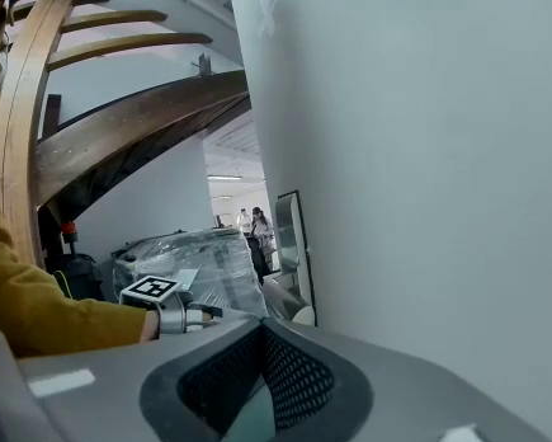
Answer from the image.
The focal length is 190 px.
As far as I can tell, the point at (265, 156) is 332 mm from the camera.
As far as I can tell, the point at (161, 225) is 1824 mm from the camera.
As far as I can tell, the point at (324, 95) is 160 mm from the camera.
As far as I can tell, the point at (222, 84) is 1106 mm from the camera.
As far as I can tell, the point at (170, 220) is 1915 mm from the camera.
As far as I can tell, the point at (152, 224) is 1745 mm from the camera.
